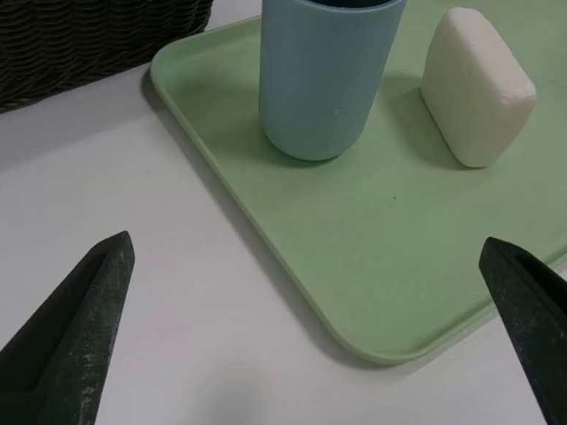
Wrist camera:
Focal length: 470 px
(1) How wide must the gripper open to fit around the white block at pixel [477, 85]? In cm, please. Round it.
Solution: Something like 6 cm.
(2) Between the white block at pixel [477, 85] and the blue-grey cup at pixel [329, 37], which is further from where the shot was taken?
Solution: The white block is more distant.
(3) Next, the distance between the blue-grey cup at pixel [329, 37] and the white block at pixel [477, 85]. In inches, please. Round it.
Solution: roughly 4 in
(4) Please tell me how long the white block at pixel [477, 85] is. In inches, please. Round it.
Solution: It's about 3 in long.
